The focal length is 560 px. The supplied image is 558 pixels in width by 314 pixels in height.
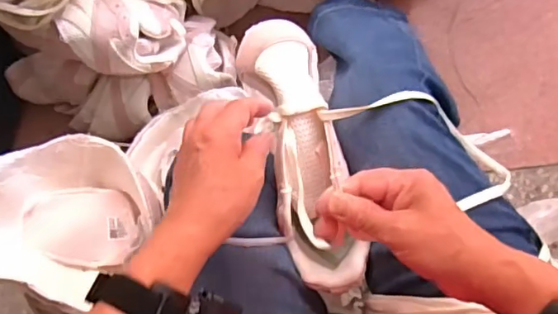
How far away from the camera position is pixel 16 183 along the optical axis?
52.3cm

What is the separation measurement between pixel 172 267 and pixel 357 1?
1.748 feet

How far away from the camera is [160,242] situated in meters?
0.351

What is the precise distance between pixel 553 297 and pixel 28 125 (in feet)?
2.926

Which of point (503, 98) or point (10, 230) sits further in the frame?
point (503, 98)

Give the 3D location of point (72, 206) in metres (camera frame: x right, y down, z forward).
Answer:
(-0.208, 0.049, 0.560)

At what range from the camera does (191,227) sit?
358mm

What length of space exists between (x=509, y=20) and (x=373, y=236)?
68.1 cm

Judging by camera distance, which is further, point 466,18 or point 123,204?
point 466,18

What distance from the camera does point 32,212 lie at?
53.7cm

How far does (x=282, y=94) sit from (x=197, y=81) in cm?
31.7

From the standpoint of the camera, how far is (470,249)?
0.334 m

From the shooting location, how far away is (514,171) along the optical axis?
0.872 meters

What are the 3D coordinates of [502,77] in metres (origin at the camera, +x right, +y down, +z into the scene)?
(0.349, -0.125, 0.872)

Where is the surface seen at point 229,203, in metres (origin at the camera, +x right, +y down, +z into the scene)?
(-0.033, 0.031, 0.370)

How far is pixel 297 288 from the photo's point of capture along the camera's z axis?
1.566 feet

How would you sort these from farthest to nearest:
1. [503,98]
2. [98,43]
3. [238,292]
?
[503,98] > [98,43] > [238,292]

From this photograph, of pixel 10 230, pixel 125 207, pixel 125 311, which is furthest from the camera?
pixel 125 207

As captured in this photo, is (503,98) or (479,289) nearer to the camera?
(479,289)

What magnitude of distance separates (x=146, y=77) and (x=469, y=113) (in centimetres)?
50.2

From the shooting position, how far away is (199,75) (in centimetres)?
75.7

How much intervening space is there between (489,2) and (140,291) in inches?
29.91

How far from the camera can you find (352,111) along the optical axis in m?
0.472
